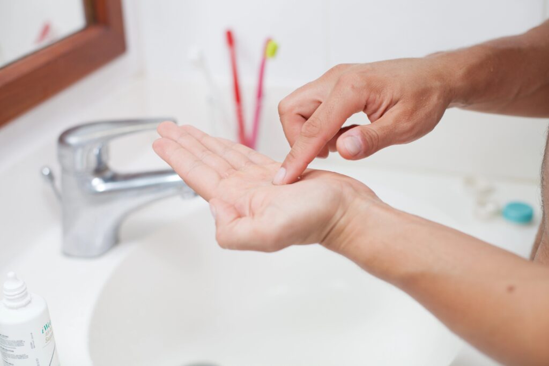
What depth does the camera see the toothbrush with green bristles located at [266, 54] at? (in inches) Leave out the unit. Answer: 41.7
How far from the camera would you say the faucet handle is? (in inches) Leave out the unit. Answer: 35.4
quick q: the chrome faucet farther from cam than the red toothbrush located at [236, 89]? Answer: no
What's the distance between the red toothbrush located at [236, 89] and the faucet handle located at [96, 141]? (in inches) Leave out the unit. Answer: 10.1
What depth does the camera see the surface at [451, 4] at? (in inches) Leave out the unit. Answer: 39.7
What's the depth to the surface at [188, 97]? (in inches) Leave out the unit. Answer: 46.0
